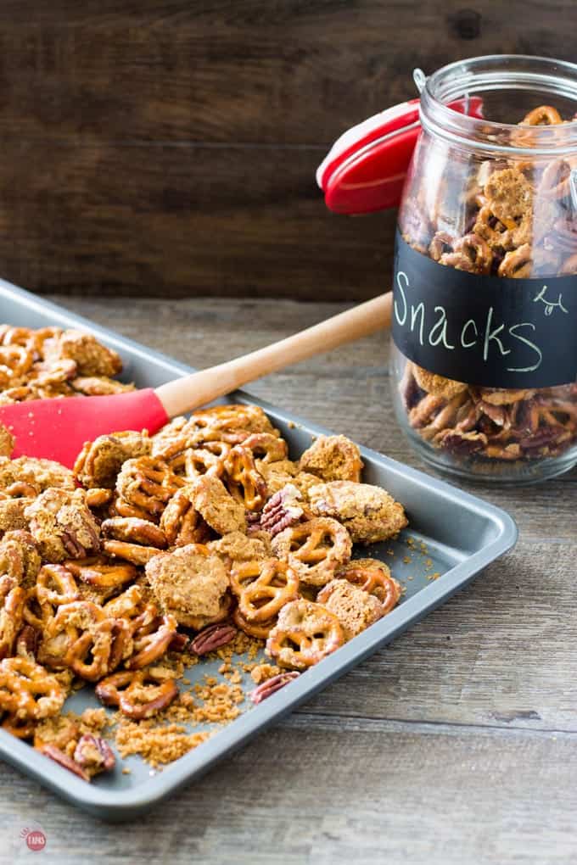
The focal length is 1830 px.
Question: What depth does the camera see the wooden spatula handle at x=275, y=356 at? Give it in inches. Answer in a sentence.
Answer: From the lens, the wooden spatula handle at x=275, y=356 is about 41.3in away.

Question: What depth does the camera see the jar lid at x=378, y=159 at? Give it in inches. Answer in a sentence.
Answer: From the lens, the jar lid at x=378, y=159 is about 40.7in away.

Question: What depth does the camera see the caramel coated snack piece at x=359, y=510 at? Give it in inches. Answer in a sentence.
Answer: From the lens, the caramel coated snack piece at x=359, y=510 is about 37.0in away.

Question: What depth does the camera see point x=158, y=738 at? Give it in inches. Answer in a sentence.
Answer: From the lens, point x=158, y=738 is about 32.3in away.

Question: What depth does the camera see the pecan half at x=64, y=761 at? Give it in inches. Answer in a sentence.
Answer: From the lens, the pecan half at x=64, y=761 is about 31.6in away.

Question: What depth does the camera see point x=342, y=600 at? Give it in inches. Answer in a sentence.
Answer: From the lens, point x=342, y=600 is about 34.8in away.

